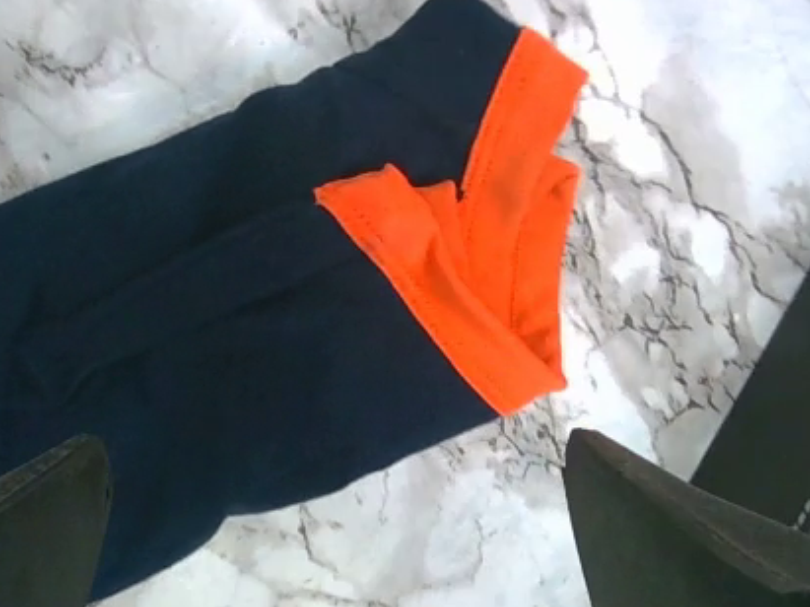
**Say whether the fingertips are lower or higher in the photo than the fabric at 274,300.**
The fingertips are lower in the photo.

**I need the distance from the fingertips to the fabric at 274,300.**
Distance is 59 millimetres.

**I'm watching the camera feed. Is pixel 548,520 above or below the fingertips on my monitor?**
Pixel 548,520 appears below the fingertips in the frame.

